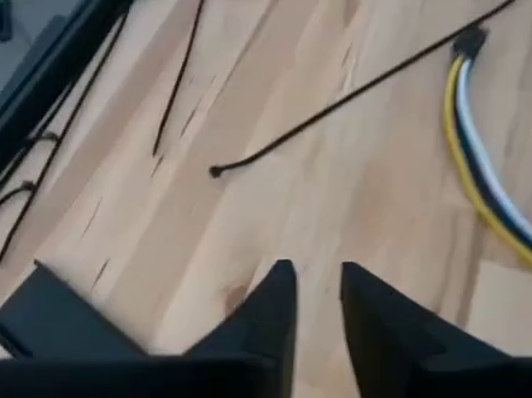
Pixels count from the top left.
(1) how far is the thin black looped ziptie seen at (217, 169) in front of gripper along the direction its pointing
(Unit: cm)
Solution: Roughly 18.6 cm.
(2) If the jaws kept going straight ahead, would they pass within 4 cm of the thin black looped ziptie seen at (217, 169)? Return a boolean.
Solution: False
